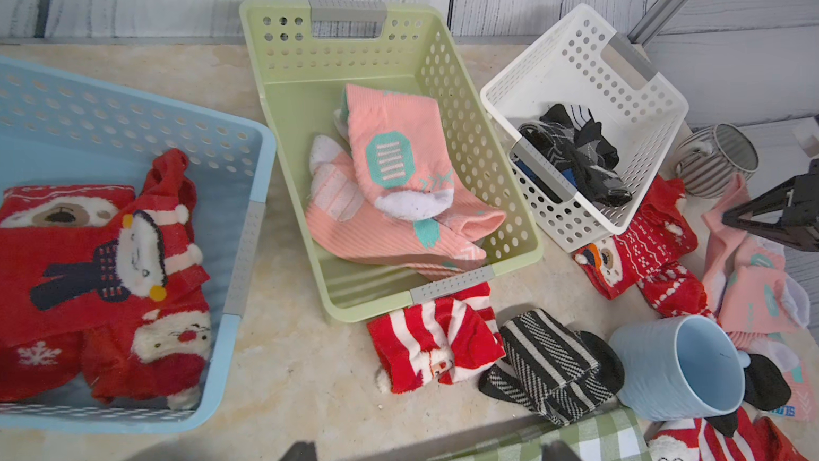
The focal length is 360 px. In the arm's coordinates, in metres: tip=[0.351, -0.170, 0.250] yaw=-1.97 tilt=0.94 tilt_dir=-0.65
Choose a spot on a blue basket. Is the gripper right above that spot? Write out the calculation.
Blue basket: pixel (1, 123)
Where the gripper would land: (329, 433)
Error right in the image: about -0.279 m
Error up in the image: about 0.210 m
Image right, in the arm's axes = (cos(yaw), sin(yaw)) = (cos(-1.97), sin(-1.97)) = (-0.389, -0.921)
Image up, in the arm's axes = (-sin(yaw), cos(yaw)) = (0.921, -0.389)
Move = error right * image right + error up * image up = -0.279 * (-0.389, -0.921) + 0.210 * (0.921, -0.389) = (0.302, 0.175) m
Target = tip + move = (0.351, -0.170) + (0.302, 0.175) = (0.653, 0.005) m
Length of the move = sqrt(0.302^2 + 0.175^2) = 0.349 m
Lined up (within 0.02 m)? 0.349 >= 0.02, so no
